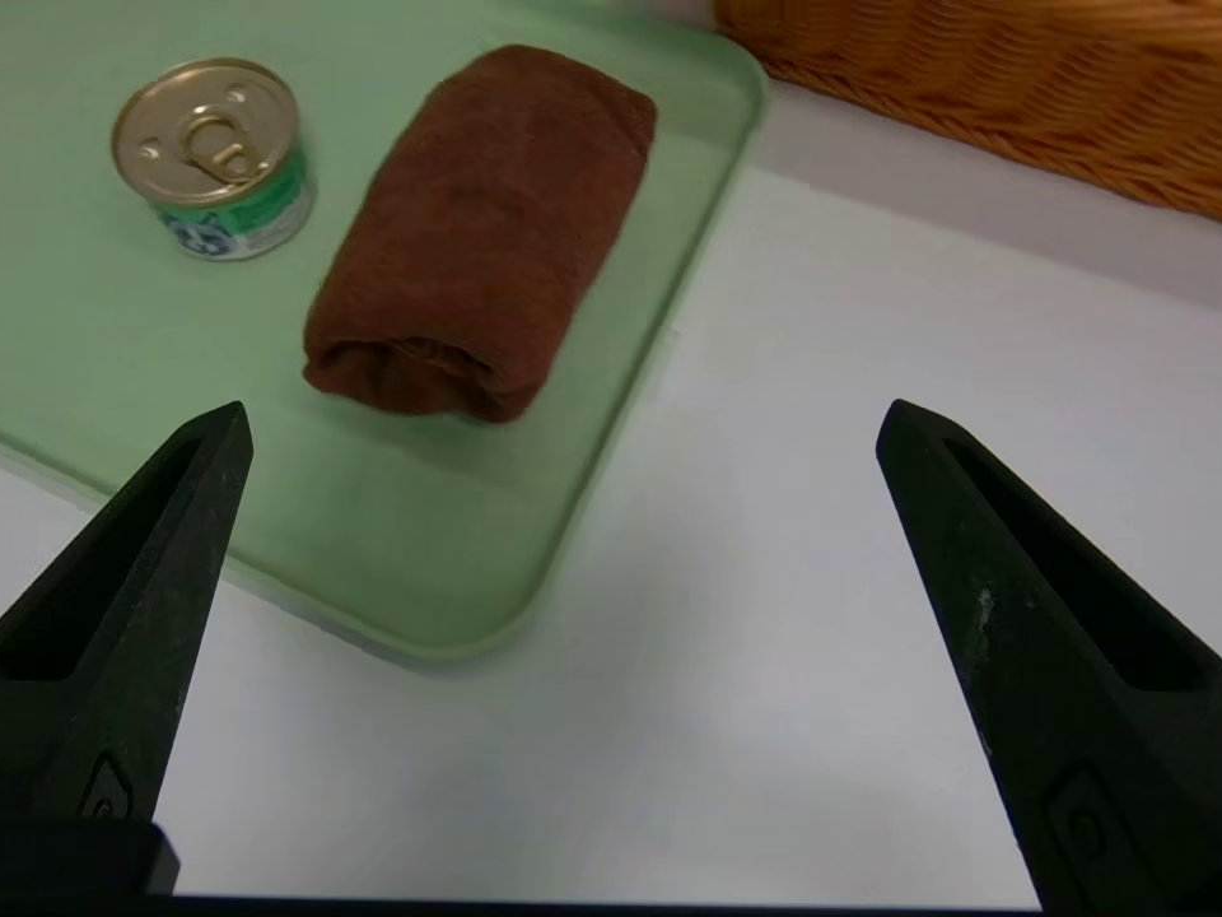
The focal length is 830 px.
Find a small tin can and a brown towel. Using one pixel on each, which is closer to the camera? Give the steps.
Small tin can: at (209, 157), depth ~ 28.4 cm
Brown towel: at (503, 186), depth ~ 23.9 cm
Comparison: 23.9 < 28.4
Closer to the camera: brown towel
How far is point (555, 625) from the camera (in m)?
0.251
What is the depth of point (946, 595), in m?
0.099
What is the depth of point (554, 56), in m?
0.264
